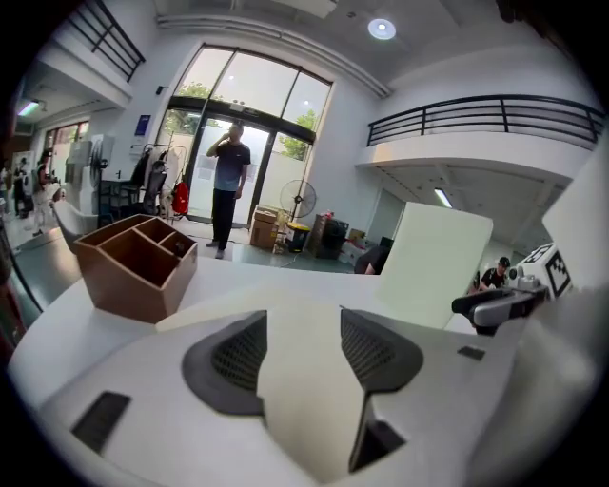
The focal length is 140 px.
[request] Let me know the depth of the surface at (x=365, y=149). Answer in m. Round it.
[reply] Approximately 3.0 meters.
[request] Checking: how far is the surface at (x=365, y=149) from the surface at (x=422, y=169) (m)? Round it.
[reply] Approximately 1.4 meters.
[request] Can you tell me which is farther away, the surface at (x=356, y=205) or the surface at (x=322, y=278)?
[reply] The surface at (x=356, y=205).
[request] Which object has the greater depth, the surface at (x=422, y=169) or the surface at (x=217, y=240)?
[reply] The surface at (x=422, y=169).
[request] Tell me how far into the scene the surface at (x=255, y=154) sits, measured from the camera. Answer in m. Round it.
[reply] Approximately 2.8 meters.
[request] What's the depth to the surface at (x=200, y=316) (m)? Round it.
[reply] Approximately 0.2 meters.
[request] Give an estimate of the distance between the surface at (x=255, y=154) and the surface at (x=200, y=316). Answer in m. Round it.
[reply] Approximately 3.4 meters.
